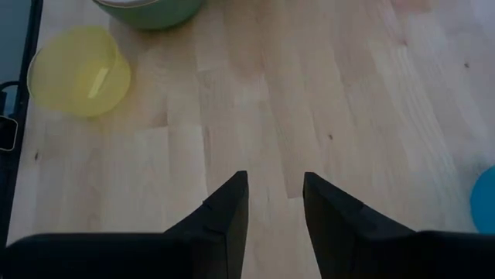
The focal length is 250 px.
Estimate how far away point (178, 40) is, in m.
0.348
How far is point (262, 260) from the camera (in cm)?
25.4
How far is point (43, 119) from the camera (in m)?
0.339
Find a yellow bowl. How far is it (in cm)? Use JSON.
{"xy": [80, 70], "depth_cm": 34.2}
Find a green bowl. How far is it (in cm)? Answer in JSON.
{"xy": [158, 15], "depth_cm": 29.9}
